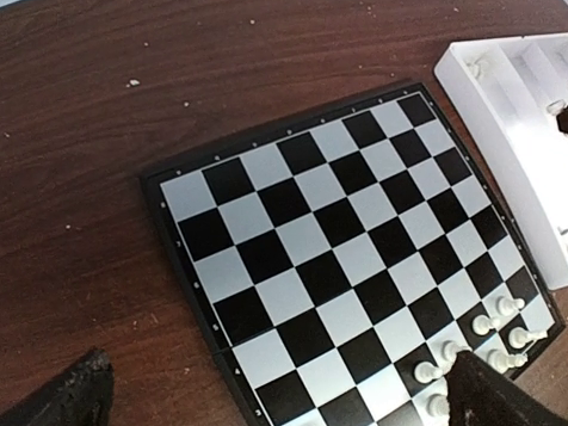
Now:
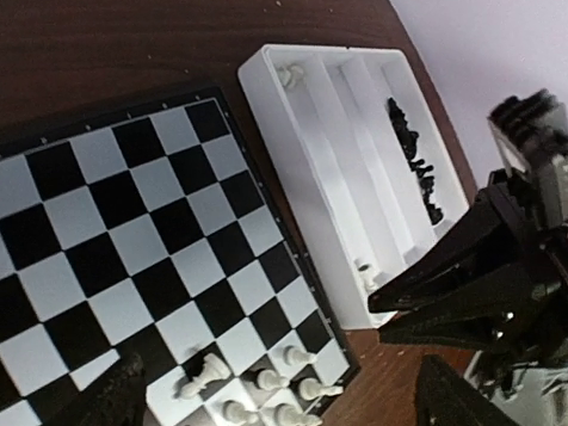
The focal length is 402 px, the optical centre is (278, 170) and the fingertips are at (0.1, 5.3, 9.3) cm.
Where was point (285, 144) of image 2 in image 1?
[484, 125]
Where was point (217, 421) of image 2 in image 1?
[437, 359]
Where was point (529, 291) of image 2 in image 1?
out of view
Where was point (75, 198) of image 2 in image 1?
[319, 173]
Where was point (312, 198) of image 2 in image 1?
[512, 169]
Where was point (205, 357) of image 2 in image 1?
[429, 300]
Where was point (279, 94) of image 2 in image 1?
[473, 84]
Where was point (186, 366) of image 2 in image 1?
[412, 307]
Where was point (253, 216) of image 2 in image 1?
[464, 184]
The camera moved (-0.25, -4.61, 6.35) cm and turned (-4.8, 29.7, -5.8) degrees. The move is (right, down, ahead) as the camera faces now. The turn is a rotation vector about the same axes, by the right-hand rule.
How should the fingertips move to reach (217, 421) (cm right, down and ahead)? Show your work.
Match in image 1: (437, 359)
Lens distortion: too large to triangulate
Estimated depth ≈ 23.0 cm
Right of the camera ≈ -4.0 cm
Down from the camera ≈ 16.7 cm
Offset = (right, down, depth) - fingertips = (-4.0, 16.7, 23.0) - (0.1, 5.3, 9.3) = (-4.1, 11.4, 13.7) cm
Is that point where the fingertips would close? no
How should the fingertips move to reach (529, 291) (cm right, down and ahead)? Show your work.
Match in image 1: out of view, so can't triangulate
Estimated depth ≈ 14.7 cm
Right of the camera ≈ 11.0 cm
Down from the camera ≈ 5.3 cm
Offset = (right, down, depth) - fingertips = (11.0, 5.3, 14.7) - (0.1, 5.3, 9.3) = (10.9, 0.0, 5.4) cm
Is that point where the fingertips would close? no
